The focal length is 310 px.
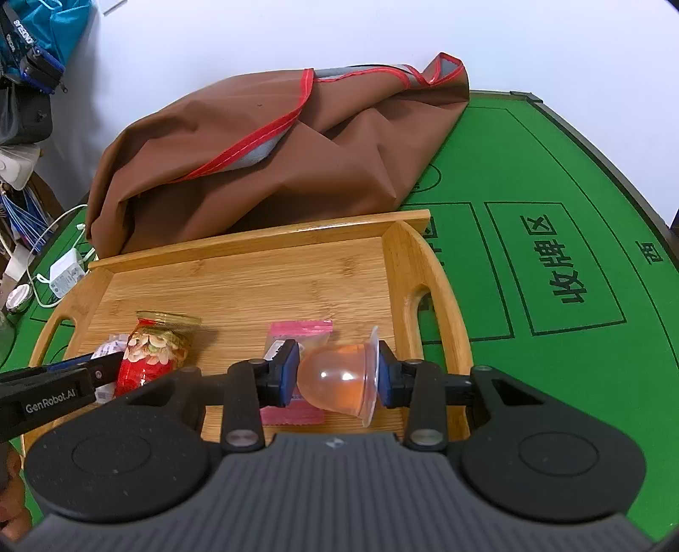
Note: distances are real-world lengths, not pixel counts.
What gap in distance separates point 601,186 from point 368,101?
317 mm

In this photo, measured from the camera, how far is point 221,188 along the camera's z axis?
256 mm

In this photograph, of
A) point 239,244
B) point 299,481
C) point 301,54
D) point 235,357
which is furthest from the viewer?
point 301,54

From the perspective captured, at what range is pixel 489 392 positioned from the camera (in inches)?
2.90

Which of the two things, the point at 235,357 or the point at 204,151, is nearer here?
the point at 235,357

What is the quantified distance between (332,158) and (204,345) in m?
0.173

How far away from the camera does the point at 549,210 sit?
27.3cm

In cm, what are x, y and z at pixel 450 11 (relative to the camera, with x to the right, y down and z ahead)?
(23.0, -51.7, 44.2)

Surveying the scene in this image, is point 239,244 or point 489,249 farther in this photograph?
point 239,244

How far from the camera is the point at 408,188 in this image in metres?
0.296

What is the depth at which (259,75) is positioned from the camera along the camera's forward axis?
0.372 meters

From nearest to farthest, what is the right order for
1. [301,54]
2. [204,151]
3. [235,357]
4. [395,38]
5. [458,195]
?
[235,357], [204,151], [458,195], [395,38], [301,54]

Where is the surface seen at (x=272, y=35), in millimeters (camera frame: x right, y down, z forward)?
(-131, -493, 520)

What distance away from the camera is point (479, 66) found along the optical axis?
516mm

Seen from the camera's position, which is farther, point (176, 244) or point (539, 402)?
point (176, 244)

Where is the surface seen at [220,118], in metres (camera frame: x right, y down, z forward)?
(-0.110, -0.147, 0.268)

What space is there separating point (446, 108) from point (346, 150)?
0.327 m

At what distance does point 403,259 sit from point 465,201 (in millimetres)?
130

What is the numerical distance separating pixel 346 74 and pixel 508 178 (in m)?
0.249

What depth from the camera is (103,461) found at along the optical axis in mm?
39

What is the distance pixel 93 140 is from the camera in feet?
2.306

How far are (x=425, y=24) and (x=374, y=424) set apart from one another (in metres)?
0.677

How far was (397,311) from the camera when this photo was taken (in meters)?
0.208
